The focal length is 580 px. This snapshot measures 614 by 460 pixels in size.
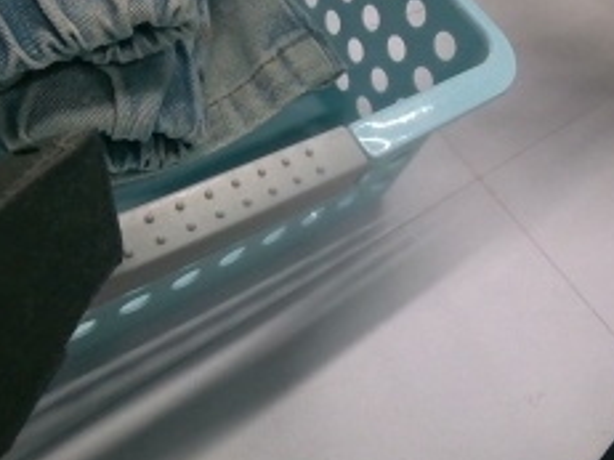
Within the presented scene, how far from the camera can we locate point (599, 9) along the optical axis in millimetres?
334

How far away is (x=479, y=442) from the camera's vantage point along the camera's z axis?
18.7 cm

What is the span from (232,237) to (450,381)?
11.1 centimetres

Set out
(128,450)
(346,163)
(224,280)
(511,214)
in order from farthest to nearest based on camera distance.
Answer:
1. (511,214)
2. (224,280)
3. (128,450)
4. (346,163)

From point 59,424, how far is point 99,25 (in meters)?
0.107

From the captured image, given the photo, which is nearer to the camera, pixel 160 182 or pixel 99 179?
pixel 99 179

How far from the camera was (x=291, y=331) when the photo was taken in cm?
19.1

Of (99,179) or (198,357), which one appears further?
(198,357)

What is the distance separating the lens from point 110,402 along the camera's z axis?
0.170m

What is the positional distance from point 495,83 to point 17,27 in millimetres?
127

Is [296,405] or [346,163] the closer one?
[346,163]

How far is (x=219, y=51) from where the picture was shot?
218mm

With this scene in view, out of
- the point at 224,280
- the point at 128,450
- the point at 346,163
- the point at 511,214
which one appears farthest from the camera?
the point at 511,214

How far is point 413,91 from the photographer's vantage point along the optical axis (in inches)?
7.63

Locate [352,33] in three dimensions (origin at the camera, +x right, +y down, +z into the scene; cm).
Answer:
(1.7, -7.2, 20.7)

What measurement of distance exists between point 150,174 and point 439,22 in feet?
0.347

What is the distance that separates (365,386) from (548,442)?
67 mm

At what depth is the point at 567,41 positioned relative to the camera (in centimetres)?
30.9

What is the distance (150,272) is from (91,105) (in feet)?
0.261

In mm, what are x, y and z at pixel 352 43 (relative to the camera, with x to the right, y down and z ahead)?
(17, -69, 210)

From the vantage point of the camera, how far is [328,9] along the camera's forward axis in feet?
0.699

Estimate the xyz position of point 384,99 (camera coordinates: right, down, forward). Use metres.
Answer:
(0.028, -0.047, 0.207)

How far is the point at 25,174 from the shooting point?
7.2 cm
